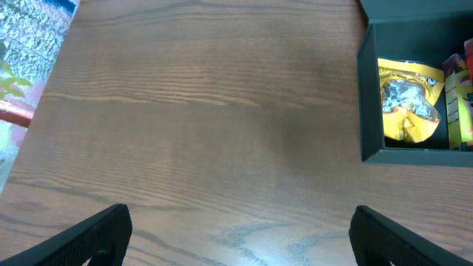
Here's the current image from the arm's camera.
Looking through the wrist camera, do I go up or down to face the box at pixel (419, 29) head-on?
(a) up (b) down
a

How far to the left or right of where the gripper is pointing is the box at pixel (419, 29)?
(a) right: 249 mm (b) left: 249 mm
a

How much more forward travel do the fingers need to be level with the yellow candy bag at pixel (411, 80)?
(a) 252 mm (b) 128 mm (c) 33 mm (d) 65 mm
a

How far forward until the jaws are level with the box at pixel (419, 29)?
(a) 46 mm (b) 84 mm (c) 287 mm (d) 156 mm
c

